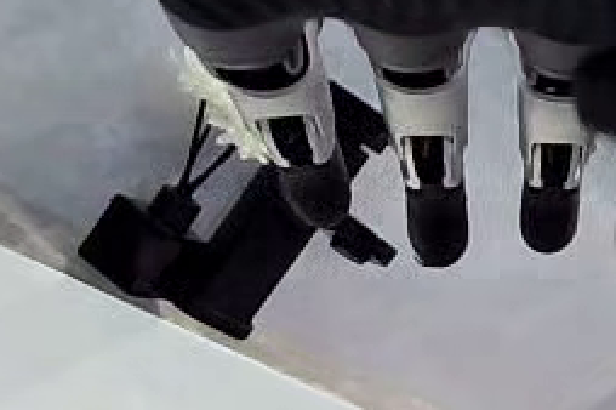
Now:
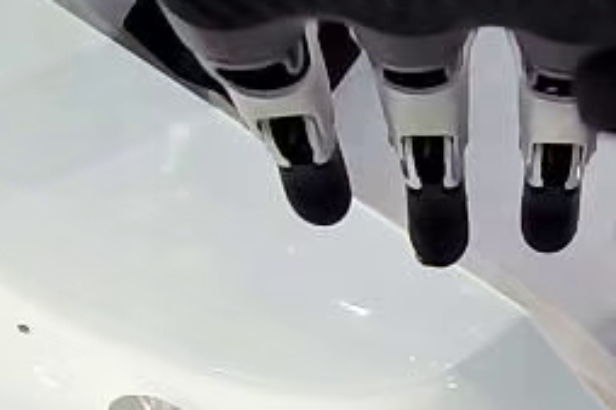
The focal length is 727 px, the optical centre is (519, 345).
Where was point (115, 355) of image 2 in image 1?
out of view
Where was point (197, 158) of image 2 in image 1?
[149, 363]
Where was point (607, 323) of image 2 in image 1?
out of view
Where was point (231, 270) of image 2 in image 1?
out of view
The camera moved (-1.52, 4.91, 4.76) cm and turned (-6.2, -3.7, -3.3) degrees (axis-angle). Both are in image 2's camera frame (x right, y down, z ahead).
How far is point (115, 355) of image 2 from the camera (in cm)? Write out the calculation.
Same point in image 1: out of view, so can't triangulate
Depth by eye ≈ 35.7 cm
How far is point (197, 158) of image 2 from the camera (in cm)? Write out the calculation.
Same point in image 1: (149, 363)
Lens distortion: small
Without the rotation = (149, 363) rotated by (6.2, 3.7, 3.3) degrees = (207, 265)
Shift in y = 265 - 158 = 107 px
Pixels from centre = 265 - 345 = -80 px
Depth = (focal length * move down - pixels from centre * move ahead) / shift = (727 * 4.91 - (-80) * 4.76) / 107 = (3569.57 - (-380.8)) / 107 = 3950.37 / 107 = 36.9 cm
